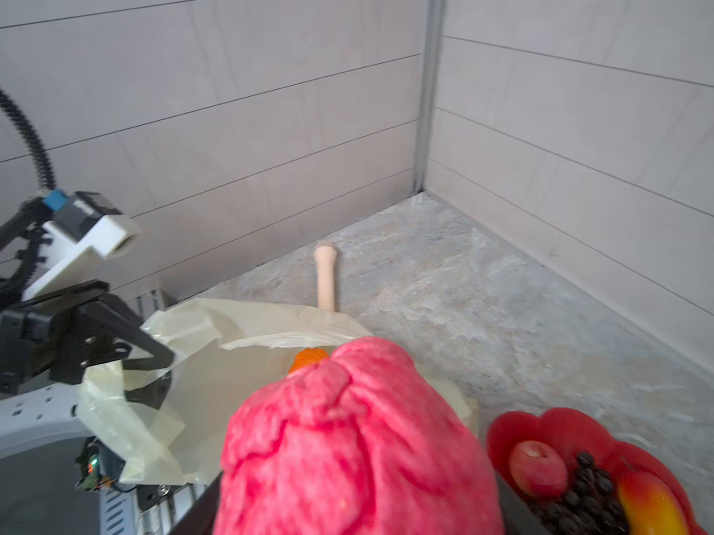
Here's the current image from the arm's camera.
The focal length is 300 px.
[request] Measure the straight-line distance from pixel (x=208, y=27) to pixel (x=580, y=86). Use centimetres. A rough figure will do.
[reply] 58 centimetres.
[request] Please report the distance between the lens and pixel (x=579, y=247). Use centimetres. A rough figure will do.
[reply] 57 centimetres.
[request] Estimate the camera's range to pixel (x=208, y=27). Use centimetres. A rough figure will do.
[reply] 48 centimetres.
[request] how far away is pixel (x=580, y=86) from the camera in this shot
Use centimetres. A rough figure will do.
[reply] 48 centimetres.
